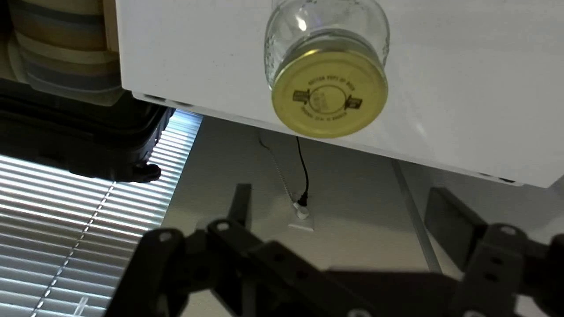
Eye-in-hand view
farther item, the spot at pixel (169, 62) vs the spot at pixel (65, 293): spot at pixel (65, 293)
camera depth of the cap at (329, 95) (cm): 18.2
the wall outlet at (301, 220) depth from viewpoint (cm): 83.7
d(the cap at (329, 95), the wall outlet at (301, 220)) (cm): 68.4
